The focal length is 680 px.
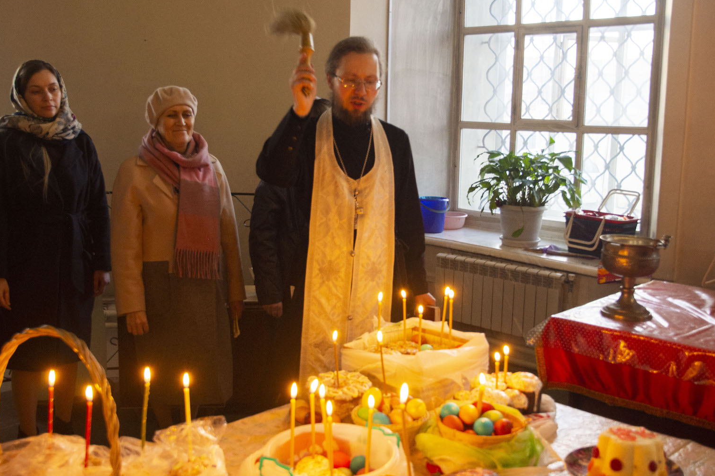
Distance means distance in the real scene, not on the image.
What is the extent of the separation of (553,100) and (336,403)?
322 centimetres

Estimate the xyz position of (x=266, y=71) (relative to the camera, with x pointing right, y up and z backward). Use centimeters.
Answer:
(-54, 99, -405)

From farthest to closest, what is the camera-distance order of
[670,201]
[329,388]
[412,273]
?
[670,201] > [412,273] > [329,388]

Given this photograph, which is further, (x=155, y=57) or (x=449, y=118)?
(x=449, y=118)

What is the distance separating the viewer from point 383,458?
49.8 inches

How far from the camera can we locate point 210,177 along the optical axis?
2.75 meters

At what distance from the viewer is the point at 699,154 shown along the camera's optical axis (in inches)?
129

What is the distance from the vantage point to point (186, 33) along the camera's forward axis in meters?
3.95

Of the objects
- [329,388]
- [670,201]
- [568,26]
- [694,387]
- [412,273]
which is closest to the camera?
[329,388]

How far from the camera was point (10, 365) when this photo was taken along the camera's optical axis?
277cm

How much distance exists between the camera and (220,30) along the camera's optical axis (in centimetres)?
400

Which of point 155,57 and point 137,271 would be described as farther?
point 155,57

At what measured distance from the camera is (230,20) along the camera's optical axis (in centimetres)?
400

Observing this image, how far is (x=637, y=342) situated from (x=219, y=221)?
5.31ft

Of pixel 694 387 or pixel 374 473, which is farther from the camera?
pixel 694 387

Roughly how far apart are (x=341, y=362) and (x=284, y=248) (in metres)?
0.56

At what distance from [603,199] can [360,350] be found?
2686 mm

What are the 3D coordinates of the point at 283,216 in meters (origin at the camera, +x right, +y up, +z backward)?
(-0.26, 0.08, -2.40)

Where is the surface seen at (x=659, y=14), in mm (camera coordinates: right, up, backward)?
(1678, 1246, -3713)

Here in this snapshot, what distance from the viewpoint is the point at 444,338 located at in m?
1.83

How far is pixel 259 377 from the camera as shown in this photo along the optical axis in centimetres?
321

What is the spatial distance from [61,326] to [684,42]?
310 centimetres

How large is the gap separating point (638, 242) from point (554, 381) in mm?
575
